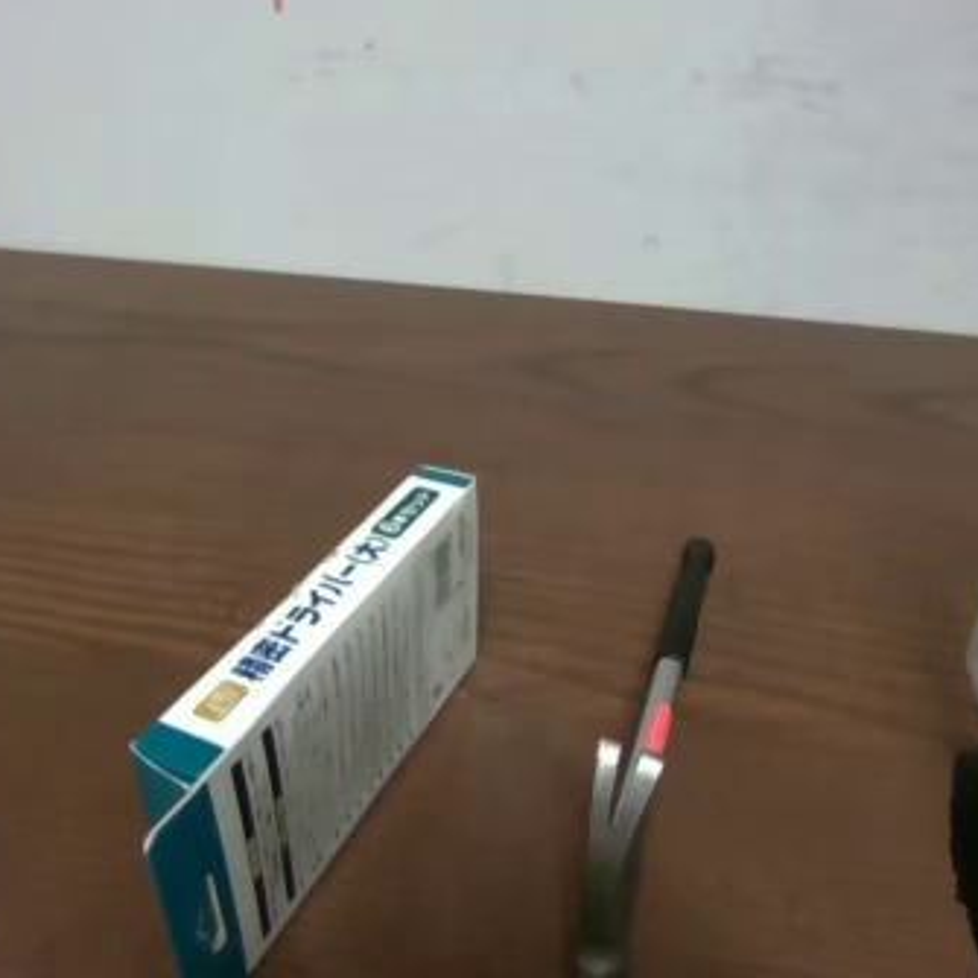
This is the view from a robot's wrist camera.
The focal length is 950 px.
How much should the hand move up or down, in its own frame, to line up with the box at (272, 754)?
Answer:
92 millimeters down
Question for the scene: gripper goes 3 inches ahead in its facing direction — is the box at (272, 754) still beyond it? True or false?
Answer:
true
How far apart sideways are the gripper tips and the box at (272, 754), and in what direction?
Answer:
49 millimeters to the left
